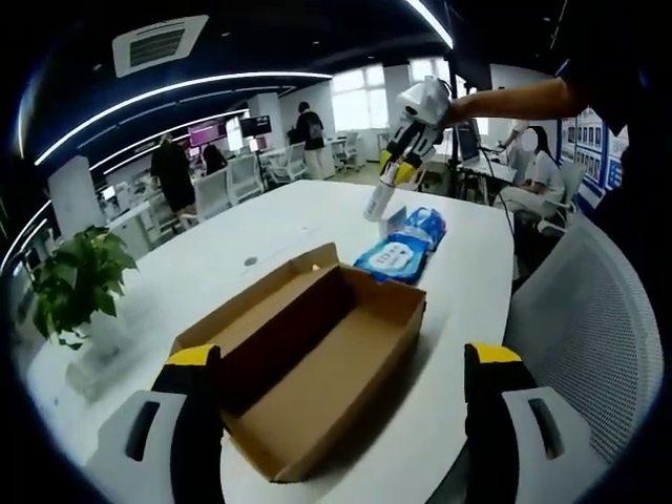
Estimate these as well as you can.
what is distance of the white table at pixel x=209, y=264 to the camera
a) 1.13 metres
b) 0.30 metres
c) 2.18 metres
d) 0.58 metres
d)
What depth does the camera see the blue soft wipes pack at pixel x=403, y=243 at?
a) 1.02 metres
b) 0.25 metres
c) 0.50 metres
d) 2.05 metres
c)
I'd like to know the distance between the brown cardboard shoe box at pixel x=315, y=351 and the spot at x=176, y=215.
a) 2.86 metres
b) 5.07 metres
a)
So how far away from us is the brown cardboard shoe box at pixel x=315, y=351 in this picture?
a) 0.21 metres
b) 0.14 metres
c) 0.32 metres
c)
depth of the spot at x=176, y=215
a) 0.66 metres
b) 2.20 metres
c) 1.20 metres
d) 0.36 metres
b)
From the camera, how far is the spot at x=344, y=102?
a) 2.87 metres
b) 4.89 metres
b)
